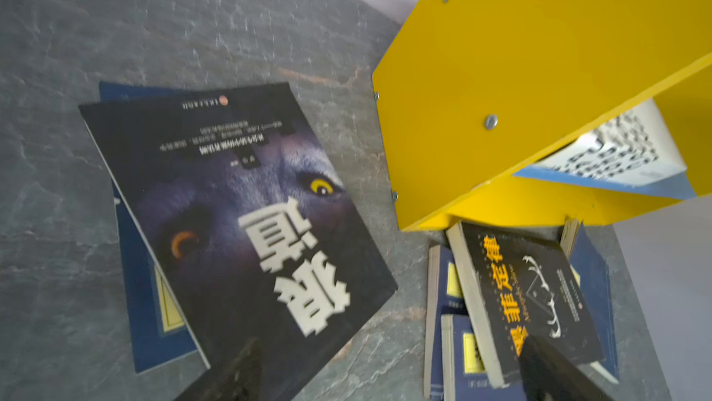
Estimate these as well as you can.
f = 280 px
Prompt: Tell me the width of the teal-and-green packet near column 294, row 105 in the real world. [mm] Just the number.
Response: not in view

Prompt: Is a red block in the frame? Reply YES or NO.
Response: NO

Prompt: Give the pixel coordinates of the wolf-cover book.
Response: column 241, row 209

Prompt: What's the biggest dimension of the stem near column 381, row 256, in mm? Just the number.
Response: stem not found

